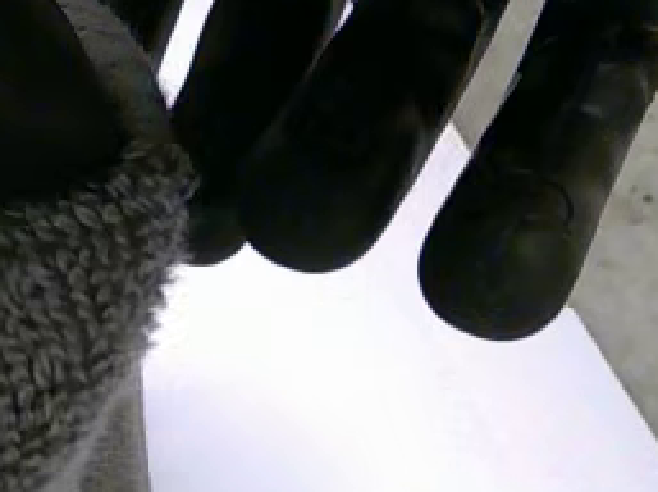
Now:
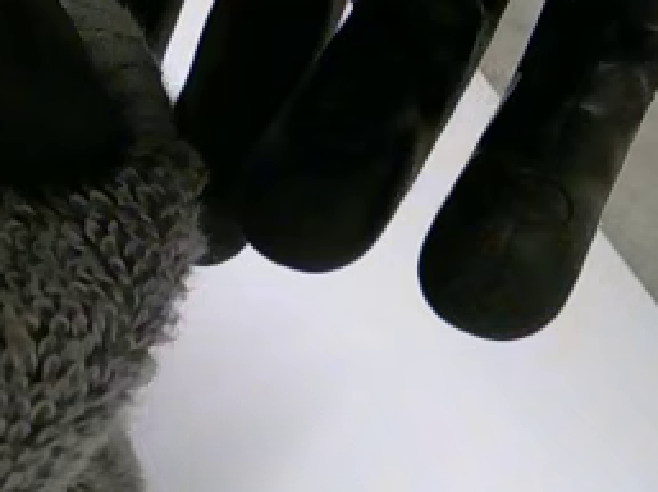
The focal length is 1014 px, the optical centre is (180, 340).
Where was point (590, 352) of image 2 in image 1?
out of view
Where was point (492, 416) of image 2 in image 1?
out of view
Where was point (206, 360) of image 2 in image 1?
out of view
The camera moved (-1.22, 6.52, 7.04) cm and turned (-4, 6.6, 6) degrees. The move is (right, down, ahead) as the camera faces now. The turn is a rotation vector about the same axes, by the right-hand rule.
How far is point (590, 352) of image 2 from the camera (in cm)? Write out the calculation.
Same point in image 1: out of view, so can't triangulate
Depth ~ 50.1 cm
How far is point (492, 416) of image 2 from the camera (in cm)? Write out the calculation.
Same point in image 1: out of view, so can't triangulate
Depth ~ 41.6 cm
